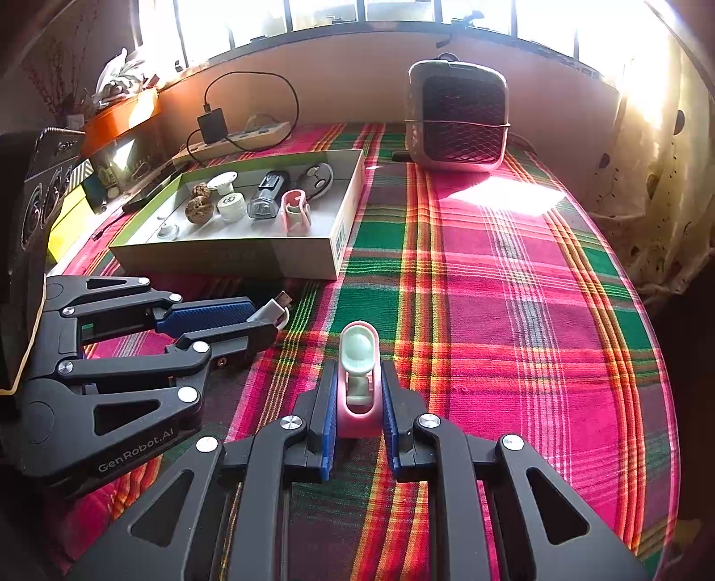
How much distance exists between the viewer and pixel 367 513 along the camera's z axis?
0.091 m

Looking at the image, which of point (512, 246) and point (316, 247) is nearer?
point (316, 247)

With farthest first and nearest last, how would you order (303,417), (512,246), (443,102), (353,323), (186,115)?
(186,115) → (443,102) → (512,246) → (353,323) → (303,417)

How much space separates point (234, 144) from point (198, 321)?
413 mm

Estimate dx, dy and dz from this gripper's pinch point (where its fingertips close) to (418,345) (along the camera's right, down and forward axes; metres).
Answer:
(0.033, -0.012, 0.015)

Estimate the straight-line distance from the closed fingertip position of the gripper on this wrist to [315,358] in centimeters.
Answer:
2.7

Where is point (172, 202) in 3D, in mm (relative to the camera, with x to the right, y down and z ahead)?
(-229, -122, 273)

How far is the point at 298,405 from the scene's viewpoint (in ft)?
0.295

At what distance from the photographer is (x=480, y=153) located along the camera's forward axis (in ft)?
0.817

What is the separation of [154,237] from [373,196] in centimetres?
24.7

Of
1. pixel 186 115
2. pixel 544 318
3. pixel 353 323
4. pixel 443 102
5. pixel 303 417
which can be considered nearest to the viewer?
pixel 303 417

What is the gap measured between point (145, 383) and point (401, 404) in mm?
94

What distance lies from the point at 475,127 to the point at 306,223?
0.672 ft

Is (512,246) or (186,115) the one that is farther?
(186,115)

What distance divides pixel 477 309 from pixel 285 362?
0.116 metres

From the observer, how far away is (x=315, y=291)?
17.5cm

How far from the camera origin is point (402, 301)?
164 mm

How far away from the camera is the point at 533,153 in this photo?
0.353 meters

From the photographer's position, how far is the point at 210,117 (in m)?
0.379

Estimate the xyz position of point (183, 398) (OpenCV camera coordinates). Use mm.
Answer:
(-59, 34, 77)

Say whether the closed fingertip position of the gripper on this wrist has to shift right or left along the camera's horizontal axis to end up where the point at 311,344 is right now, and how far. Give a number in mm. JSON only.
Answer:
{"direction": "left", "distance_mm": 25}

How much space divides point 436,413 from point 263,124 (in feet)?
1.801

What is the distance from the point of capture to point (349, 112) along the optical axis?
1.463ft

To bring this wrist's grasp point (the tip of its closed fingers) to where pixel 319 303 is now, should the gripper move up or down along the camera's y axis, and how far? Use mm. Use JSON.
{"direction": "up", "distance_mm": 35}

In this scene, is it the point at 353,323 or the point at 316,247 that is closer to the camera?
the point at 353,323

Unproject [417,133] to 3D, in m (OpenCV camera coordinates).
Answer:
(0.065, -0.175, 0.248)

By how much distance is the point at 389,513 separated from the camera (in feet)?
0.296
